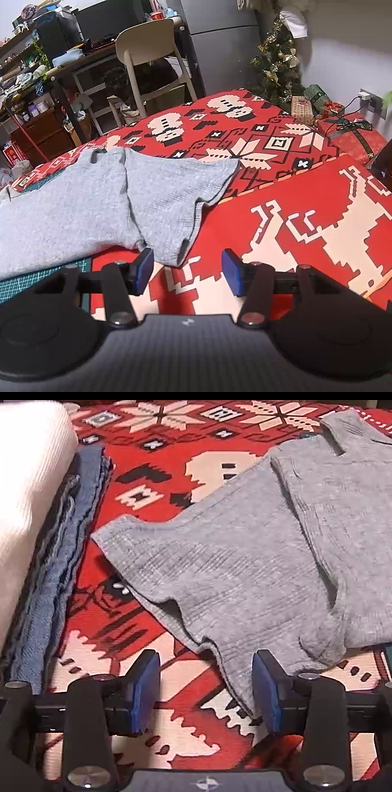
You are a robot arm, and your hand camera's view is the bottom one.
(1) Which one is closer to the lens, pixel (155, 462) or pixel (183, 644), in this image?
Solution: It's pixel (183, 644).
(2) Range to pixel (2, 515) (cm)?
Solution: About 16.9 centimetres.
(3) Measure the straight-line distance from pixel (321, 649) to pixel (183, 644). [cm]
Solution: About 6.7 centimetres, straight-line.
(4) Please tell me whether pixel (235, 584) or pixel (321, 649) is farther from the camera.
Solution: Pixel (235, 584), it's more distant.
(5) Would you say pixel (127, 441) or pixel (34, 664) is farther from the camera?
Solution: The more distant is pixel (127, 441).
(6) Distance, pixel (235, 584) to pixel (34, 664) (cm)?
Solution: Looks like 11.0 centimetres.
